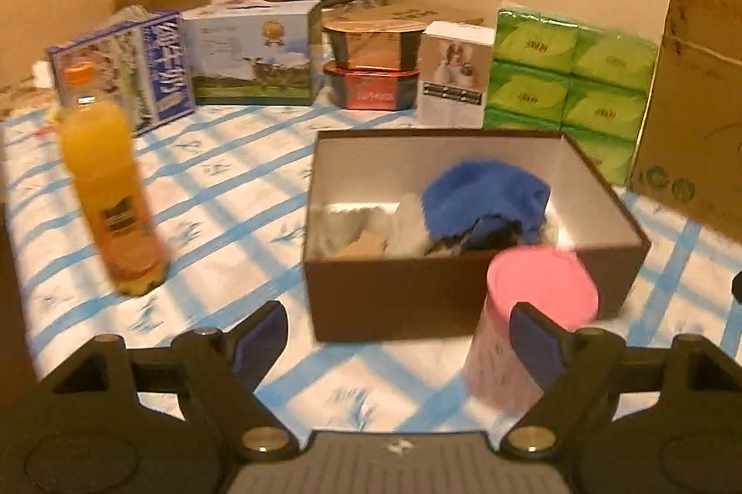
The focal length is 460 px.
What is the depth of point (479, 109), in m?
0.78
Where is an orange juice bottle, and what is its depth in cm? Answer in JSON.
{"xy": [95, 132], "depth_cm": 38.0}
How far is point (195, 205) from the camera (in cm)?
62.1
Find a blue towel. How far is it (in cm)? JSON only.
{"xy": [480, 199], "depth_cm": 53.5}
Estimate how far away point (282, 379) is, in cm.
40.1
